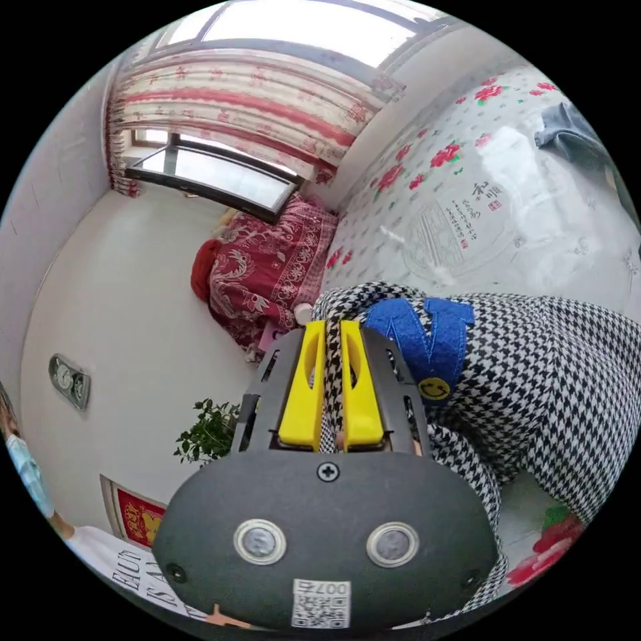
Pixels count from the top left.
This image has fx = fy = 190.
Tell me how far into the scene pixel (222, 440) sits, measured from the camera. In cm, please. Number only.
77.9

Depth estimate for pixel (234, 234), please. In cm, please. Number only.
112.8

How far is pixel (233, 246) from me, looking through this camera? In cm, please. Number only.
109.2

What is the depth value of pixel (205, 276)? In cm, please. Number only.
114.2

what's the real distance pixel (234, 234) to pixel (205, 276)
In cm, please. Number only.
35.8

